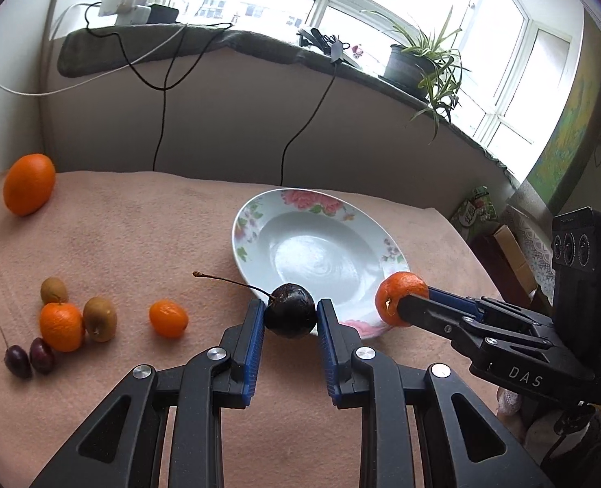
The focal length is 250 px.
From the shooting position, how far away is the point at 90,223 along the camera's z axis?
0.18 metres

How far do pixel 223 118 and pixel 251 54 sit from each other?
11.7cm

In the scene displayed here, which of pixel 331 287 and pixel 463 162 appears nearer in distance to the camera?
pixel 331 287

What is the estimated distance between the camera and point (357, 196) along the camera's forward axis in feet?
1.27

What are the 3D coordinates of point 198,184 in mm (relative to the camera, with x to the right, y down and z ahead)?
(-122, -72, 276)

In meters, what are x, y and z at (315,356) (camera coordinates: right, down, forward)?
(0.012, 0.085, 0.175)

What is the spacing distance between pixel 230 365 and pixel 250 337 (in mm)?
15

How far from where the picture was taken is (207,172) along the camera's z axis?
16.47 inches

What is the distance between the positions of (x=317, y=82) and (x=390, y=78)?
9.83 inches

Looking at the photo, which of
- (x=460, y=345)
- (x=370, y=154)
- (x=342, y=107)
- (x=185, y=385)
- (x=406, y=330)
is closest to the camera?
(x=185, y=385)

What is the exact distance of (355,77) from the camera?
371 mm

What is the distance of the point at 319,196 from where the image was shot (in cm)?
28.4

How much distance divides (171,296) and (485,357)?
20.4 centimetres

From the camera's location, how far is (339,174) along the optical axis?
516 mm

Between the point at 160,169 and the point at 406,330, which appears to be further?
the point at 160,169

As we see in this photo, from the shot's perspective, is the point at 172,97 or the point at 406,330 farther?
the point at 172,97

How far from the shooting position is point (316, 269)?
0.784ft

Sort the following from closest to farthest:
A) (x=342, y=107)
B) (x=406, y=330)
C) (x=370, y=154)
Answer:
(x=406, y=330) < (x=342, y=107) < (x=370, y=154)

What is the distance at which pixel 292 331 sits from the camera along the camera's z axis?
0.376 ft

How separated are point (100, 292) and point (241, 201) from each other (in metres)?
0.18

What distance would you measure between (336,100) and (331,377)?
0.45m

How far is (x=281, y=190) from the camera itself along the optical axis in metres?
0.26

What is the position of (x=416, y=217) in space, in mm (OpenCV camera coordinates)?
(212, -47, 417)
